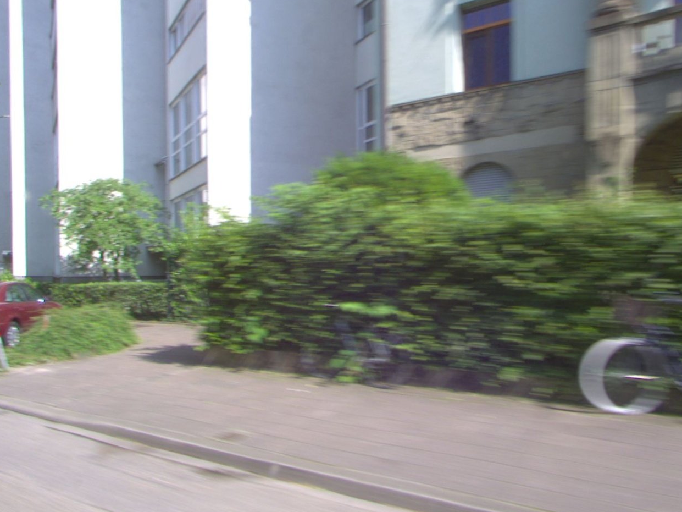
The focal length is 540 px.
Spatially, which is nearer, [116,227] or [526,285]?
[526,285]

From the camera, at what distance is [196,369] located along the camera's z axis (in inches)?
319

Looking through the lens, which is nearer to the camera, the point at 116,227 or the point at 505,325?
the point at 505,325

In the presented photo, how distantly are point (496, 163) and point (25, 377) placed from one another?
32.6 feet

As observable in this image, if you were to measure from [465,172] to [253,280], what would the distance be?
21.7 ft

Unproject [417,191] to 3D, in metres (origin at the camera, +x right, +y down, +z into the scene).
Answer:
(1.16, -0.94, 8.14)

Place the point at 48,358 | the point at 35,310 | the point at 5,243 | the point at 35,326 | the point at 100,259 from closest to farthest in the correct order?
the point at 48,358 → the point at 35,326 → the point at 35,310 → the point at 100,259 → the point at 5,243

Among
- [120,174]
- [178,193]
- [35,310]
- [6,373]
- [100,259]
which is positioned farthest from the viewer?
[120,174]

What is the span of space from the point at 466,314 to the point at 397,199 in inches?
95.6

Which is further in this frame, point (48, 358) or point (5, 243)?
point (5, 243)

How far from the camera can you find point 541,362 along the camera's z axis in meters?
5.86

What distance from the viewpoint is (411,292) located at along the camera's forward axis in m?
6.51

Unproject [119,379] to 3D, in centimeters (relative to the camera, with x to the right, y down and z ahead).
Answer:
(-311, 168, 763)

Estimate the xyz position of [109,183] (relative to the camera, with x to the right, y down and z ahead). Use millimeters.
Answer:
(-8079, -2408, 19148)

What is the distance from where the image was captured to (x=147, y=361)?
9.16 meters

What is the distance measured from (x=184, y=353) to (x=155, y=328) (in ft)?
16.6

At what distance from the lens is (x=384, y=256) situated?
6.62m

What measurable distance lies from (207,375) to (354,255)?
275 cm

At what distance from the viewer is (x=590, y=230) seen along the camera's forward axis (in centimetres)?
538

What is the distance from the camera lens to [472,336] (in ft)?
20.7

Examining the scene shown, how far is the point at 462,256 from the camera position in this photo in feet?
20.3

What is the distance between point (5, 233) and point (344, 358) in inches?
1259

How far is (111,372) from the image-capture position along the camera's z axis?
325 inches
